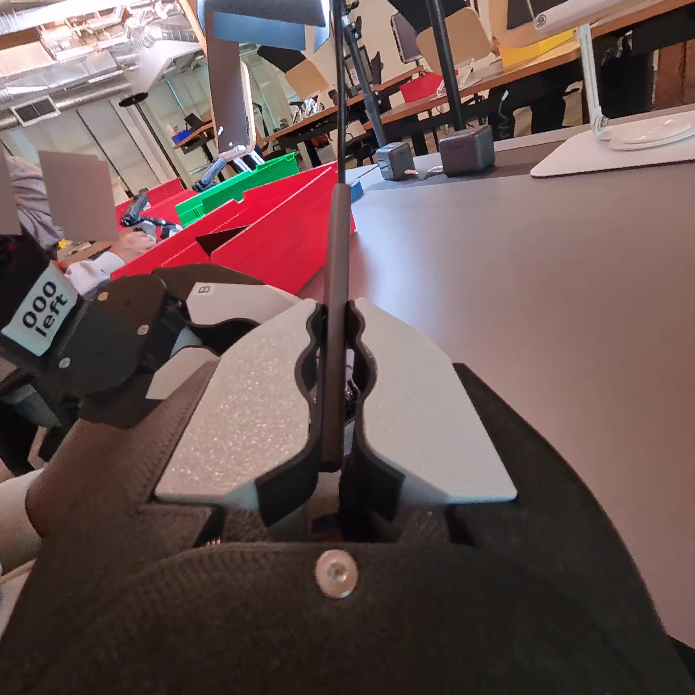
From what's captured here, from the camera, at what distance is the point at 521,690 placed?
0.143 feet

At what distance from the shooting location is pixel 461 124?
4.938 ft

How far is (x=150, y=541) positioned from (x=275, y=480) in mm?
21

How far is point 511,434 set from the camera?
78 mm

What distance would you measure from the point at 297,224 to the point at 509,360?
296 mm

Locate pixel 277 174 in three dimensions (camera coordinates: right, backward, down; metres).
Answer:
(-0.173, -0.862, -0.434)

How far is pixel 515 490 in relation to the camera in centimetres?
6.8

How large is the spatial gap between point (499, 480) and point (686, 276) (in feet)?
0.884

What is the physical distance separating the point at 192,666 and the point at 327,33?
993 millimetres

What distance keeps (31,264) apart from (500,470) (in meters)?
0.196

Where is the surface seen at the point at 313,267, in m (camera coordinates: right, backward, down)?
(-0.045, -0.466, -0.108)

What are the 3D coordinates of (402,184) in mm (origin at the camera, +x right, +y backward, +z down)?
(105, -670, -315)

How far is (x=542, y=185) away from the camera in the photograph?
435mm

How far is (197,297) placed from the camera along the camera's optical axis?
0.186 metres

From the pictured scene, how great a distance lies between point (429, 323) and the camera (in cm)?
30.1

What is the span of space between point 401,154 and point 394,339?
68.8 centimetres

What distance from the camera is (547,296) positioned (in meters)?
0.275

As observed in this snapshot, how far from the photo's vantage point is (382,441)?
76mm
